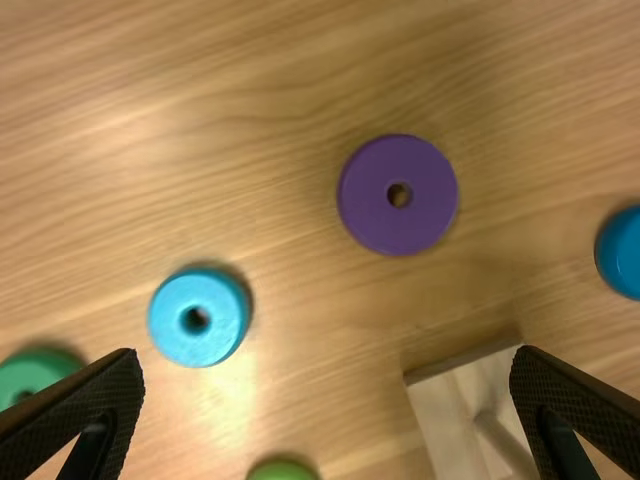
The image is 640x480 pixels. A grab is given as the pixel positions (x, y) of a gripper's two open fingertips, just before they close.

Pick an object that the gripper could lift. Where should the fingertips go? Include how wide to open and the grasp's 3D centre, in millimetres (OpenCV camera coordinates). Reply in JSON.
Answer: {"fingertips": [[383, 126], [401, 263]], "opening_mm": 90, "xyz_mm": [45, -28, 257]}

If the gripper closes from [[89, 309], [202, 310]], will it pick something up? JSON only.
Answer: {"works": false, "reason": "finger_hits_object"}

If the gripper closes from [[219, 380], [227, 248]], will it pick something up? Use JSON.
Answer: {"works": true}

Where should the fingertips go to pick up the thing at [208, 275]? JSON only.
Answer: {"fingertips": [[153, 270], [250, 355]]}

